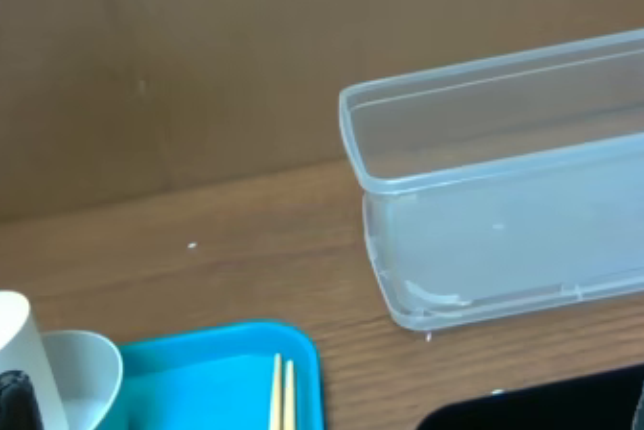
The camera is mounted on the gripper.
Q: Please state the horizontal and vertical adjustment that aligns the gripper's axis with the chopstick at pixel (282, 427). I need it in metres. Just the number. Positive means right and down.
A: -0.028, 0.185
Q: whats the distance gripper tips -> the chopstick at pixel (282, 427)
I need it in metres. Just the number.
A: 0.254
